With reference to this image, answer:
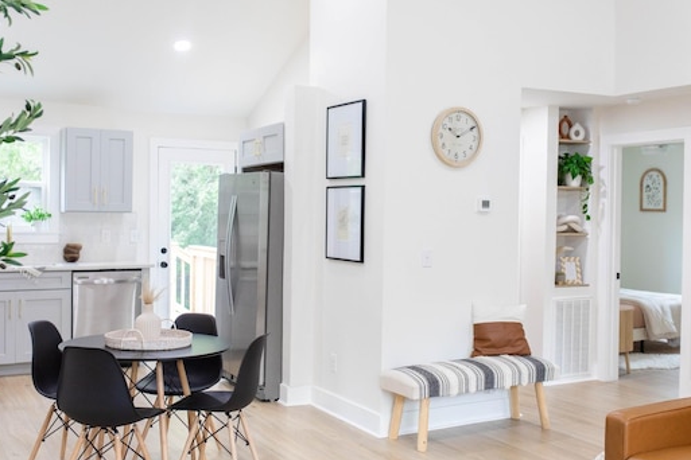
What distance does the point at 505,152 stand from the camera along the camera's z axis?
5476 millimetres

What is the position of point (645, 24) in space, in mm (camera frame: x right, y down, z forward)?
(2188, -1496, 5712)

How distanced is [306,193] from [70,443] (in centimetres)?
232

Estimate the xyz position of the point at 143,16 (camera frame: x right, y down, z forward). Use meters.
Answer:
(-1.67, -1.77, 6.50)

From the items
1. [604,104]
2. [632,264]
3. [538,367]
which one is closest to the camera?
[538,367]

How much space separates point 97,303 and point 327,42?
10.2 feet

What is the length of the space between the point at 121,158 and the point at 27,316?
1.69 m

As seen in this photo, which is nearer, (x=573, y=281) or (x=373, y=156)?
(x=373, y=156)

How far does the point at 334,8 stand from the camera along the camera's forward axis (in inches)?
224

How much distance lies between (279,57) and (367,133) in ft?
8.43

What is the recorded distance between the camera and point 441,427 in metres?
5.23

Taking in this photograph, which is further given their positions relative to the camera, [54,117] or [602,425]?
[54,117]

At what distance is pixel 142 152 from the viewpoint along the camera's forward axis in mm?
7813

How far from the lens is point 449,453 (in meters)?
4.68

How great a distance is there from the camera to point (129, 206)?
24.4 feet

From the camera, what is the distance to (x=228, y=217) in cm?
630

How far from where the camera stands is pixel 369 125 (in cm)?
518

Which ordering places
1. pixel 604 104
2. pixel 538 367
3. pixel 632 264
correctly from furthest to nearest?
pixel 632 264 > pixel 604 104 > pixel 538 367

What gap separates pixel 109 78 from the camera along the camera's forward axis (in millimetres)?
7233

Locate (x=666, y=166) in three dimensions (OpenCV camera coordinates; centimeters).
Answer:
(393, -79, 964)

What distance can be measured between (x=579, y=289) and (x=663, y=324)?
61.2 inches

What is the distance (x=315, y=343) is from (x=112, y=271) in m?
2.27

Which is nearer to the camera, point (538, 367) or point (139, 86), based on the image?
point (538, 367)
